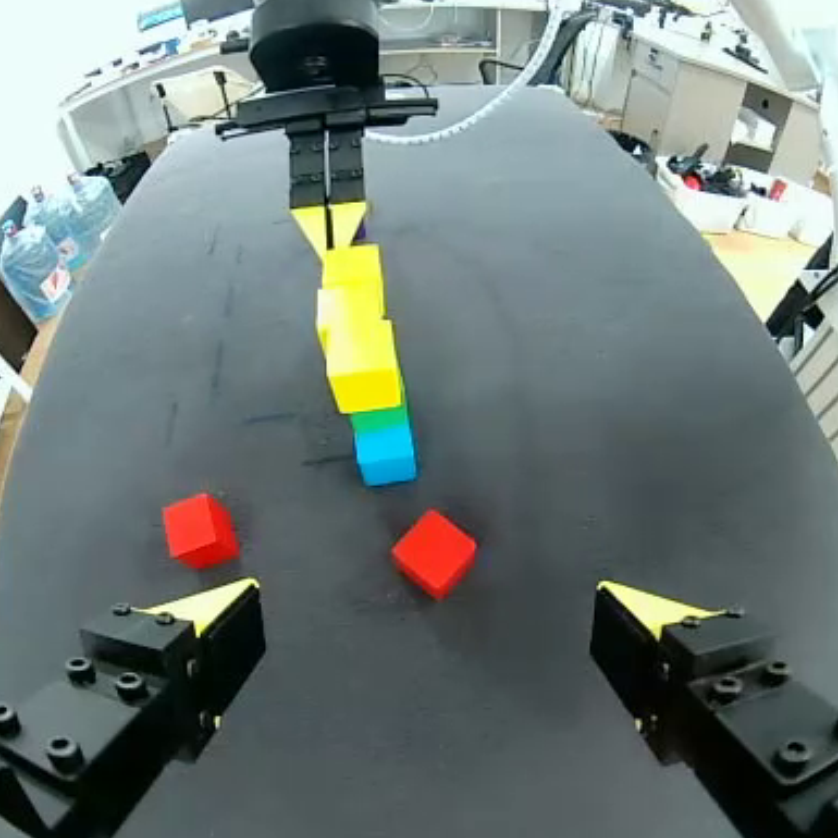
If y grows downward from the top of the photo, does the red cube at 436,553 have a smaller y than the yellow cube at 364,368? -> no
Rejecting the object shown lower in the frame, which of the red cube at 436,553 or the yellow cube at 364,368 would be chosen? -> the yellow cube
